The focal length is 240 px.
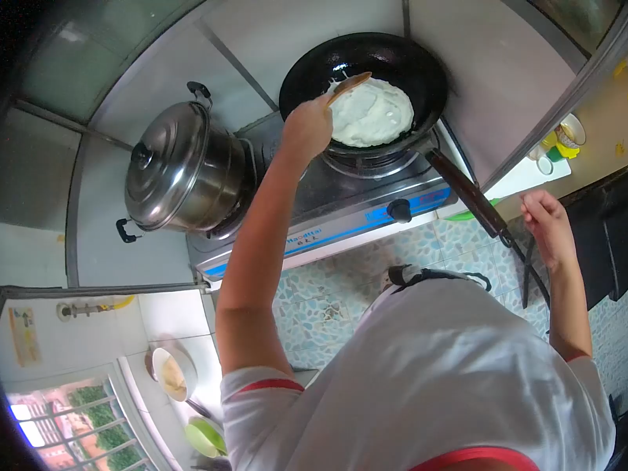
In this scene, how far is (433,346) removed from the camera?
0.678 ft

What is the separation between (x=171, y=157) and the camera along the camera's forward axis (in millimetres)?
359

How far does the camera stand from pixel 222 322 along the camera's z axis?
0.263 m

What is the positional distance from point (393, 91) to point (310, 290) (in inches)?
45.83

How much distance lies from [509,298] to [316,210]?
1.226 metres

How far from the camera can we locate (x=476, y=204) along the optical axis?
281 mm

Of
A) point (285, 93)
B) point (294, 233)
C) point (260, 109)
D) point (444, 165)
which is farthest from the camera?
point (260, 109)

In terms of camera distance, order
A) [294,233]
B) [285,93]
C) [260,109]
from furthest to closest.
1. [260,109]
2. [294,233]
3. [285,93]

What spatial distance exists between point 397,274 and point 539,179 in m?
0.497

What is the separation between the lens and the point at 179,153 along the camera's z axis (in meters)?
0.358

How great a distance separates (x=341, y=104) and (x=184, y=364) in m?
0.871

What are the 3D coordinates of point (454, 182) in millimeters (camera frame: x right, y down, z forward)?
(199, -79, 302)

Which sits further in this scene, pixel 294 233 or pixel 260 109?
pixel 260 109

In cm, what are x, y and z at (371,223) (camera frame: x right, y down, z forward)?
(12.4, -2.5, 51.8)

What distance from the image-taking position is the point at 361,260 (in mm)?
1309

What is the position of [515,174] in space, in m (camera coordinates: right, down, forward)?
(0.522, -0.172, 0.460)

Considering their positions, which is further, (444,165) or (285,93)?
(285,93)

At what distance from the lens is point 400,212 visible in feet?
1.598

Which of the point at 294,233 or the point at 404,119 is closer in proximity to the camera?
the point at 404,119

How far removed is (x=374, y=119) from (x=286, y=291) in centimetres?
115.5

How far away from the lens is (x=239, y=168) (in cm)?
51.8

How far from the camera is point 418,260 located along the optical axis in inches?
48.05

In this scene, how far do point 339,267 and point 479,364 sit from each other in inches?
46.71
